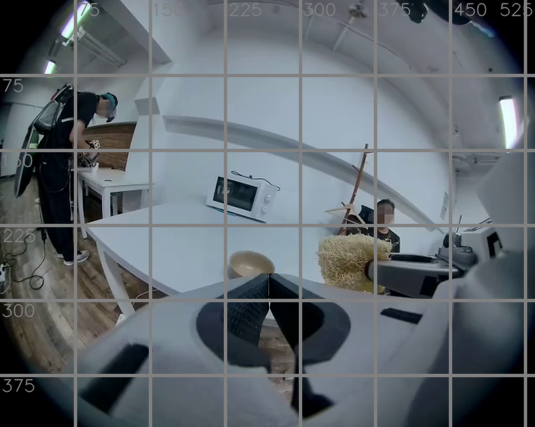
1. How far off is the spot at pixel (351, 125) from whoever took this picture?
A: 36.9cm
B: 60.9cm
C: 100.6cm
C
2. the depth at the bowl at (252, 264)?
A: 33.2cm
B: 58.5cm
A
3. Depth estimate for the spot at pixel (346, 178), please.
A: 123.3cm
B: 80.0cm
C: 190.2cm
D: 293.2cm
A
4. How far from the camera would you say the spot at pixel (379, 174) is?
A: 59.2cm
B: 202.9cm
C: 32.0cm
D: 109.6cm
D
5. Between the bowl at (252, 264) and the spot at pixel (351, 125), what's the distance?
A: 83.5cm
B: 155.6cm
B
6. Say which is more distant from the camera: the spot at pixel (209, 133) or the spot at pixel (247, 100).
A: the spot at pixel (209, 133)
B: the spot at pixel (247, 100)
A
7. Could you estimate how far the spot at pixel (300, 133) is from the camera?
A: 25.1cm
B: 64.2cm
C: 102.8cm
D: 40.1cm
C
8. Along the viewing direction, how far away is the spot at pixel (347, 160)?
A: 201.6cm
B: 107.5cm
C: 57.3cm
B
